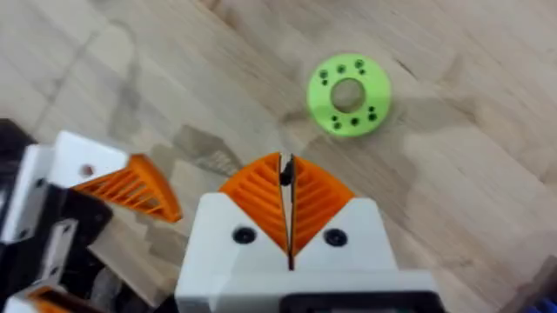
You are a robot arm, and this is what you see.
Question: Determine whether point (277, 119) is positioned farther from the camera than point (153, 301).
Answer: No.

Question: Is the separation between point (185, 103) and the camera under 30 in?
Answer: Yes.

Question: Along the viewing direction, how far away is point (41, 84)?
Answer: 16.5 in.

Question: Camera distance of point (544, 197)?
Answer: 13.5 in.

